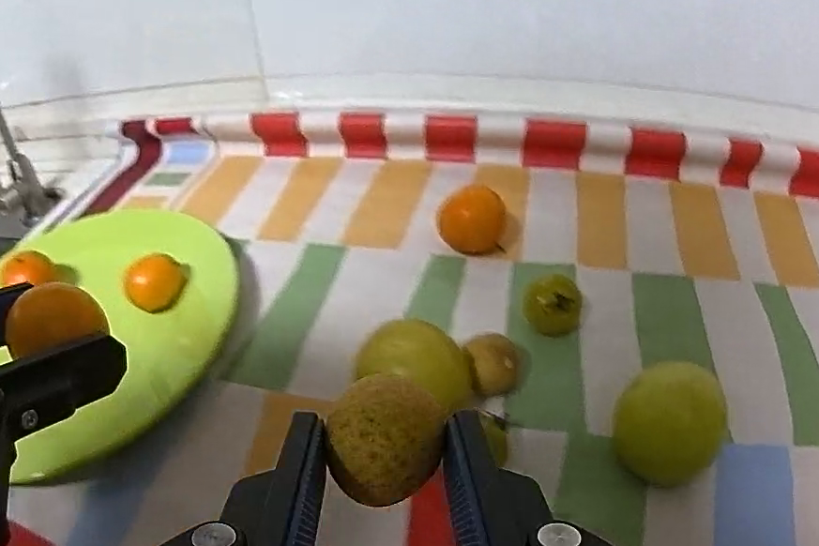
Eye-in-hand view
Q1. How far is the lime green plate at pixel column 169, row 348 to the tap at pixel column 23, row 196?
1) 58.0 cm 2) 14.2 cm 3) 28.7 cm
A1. 3) 28.7 cm

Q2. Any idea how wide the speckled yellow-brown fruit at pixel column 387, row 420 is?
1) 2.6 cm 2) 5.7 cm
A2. 1) 2.6 cm

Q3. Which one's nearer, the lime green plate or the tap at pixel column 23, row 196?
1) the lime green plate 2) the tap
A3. 1) the lime green plate

